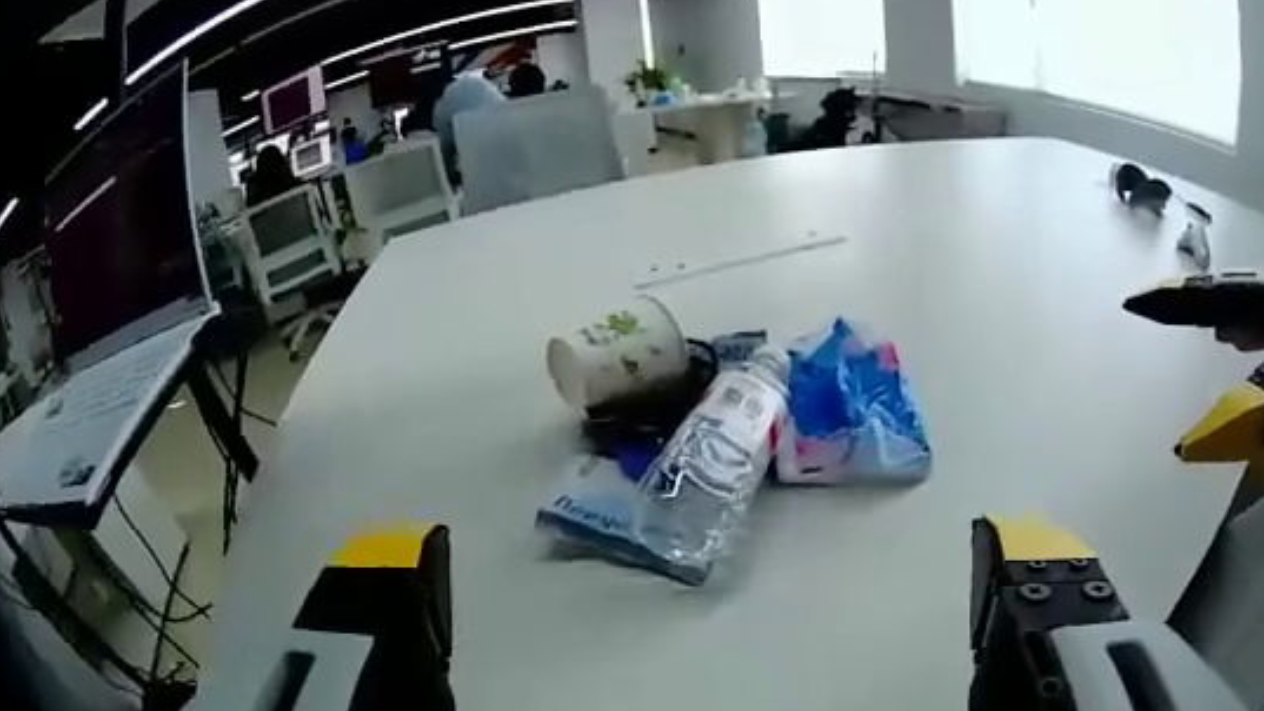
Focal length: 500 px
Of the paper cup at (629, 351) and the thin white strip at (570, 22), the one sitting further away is the thin white strip.
